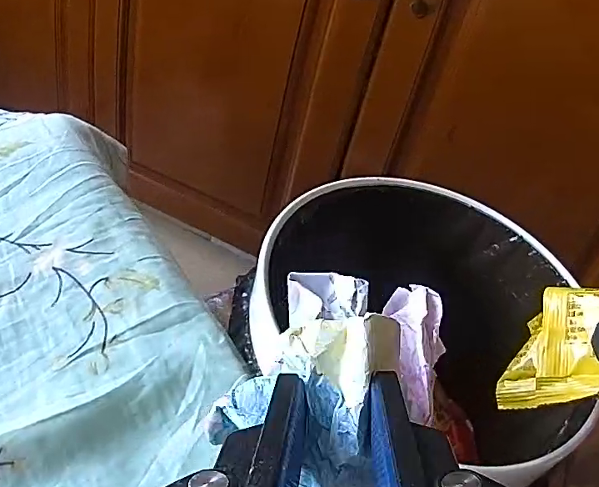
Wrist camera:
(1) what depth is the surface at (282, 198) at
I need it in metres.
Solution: Approx. 0.789 m.
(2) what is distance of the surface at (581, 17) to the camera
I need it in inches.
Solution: Approx. 18.3 in.
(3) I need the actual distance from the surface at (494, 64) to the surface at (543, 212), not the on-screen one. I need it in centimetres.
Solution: Approx. 20.9 cm.
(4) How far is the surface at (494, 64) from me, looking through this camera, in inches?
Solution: Approx. 21.4 in.
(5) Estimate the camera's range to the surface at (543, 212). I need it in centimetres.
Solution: Approx. 62.5 cm.
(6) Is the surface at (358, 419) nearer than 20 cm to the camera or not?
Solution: Yes.
